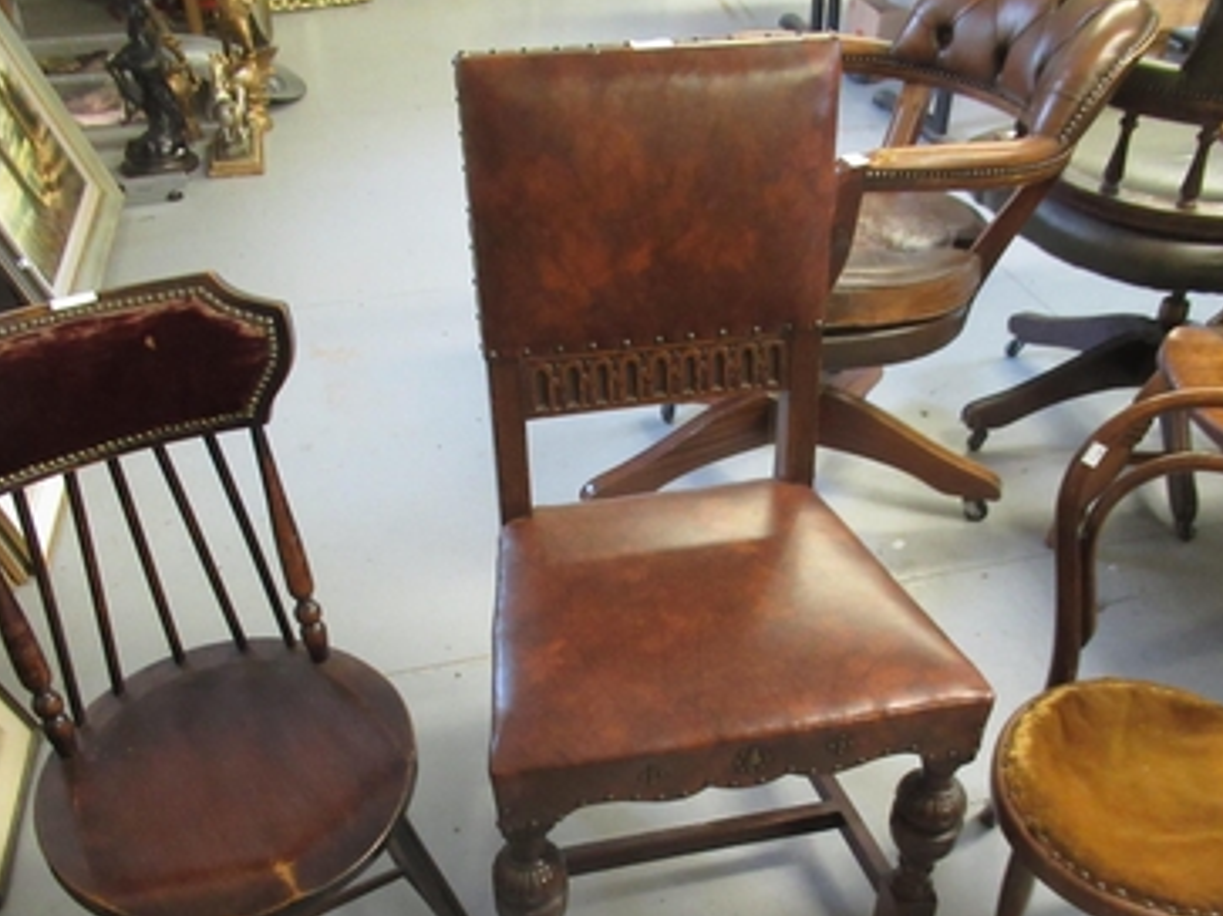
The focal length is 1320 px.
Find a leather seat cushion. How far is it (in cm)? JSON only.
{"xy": [709, 651], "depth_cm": 119.5}
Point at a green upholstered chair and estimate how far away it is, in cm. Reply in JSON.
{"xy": [1170, 749], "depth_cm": 124.6}
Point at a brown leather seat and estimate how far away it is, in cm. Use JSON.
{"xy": [709, 574], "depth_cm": 127.7}
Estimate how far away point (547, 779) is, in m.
1.118
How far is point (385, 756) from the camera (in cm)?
120.0
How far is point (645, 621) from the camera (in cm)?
122.8
